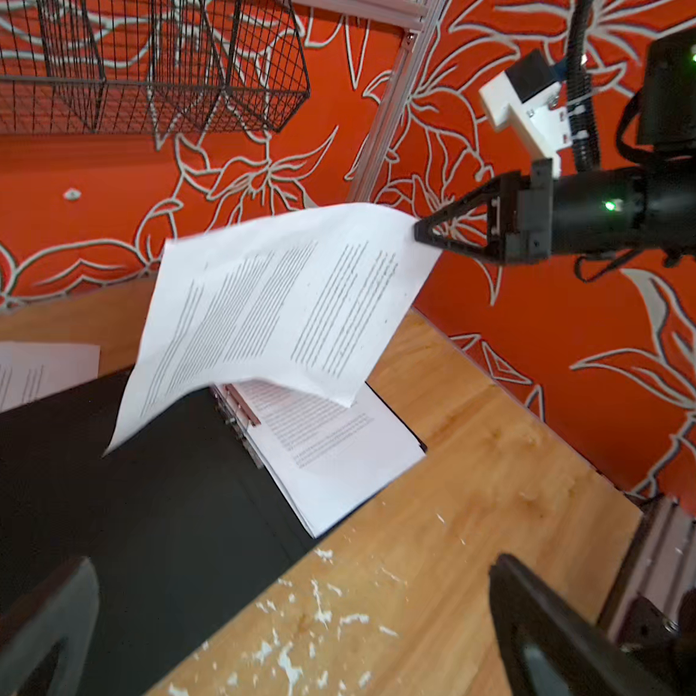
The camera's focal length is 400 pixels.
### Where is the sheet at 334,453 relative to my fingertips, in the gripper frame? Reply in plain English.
The fingertips will meet the sheet at 334,453 after a gripper-frame move of 6.3 cm to the right, 26.2 cm down and 34.7 cm forward.

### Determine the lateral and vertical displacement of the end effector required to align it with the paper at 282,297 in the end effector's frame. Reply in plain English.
To center the paper at 282,297 on the tool axis, the gripper moves 0.2 cm to the left and 4.3 cm down.

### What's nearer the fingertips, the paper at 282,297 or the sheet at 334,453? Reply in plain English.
The hand is nearer to either the paper at 282,297 or the sheet at 334,453, and that one is the paper.

